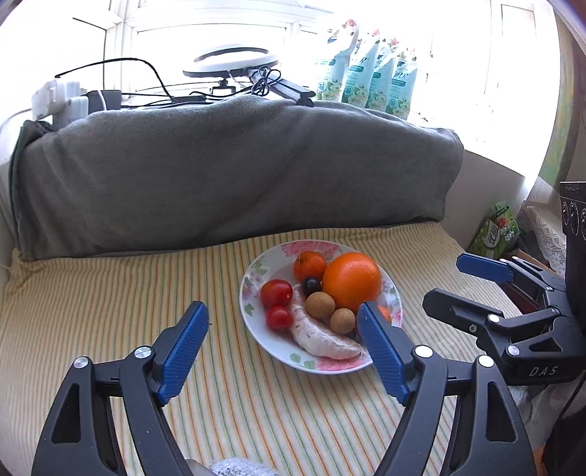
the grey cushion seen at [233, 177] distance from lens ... 263 millimeters
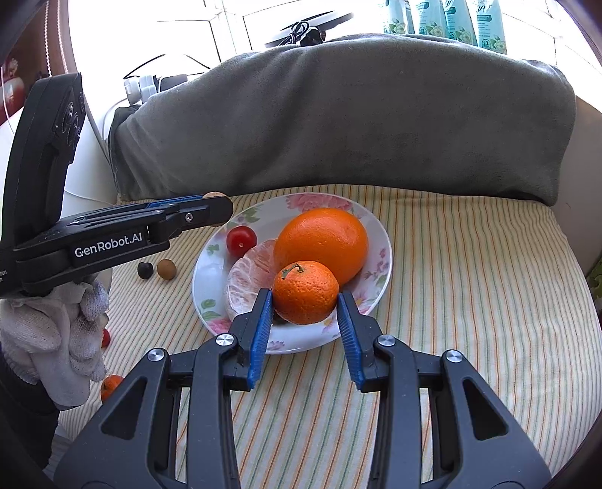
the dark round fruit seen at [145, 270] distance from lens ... 253 millimeters
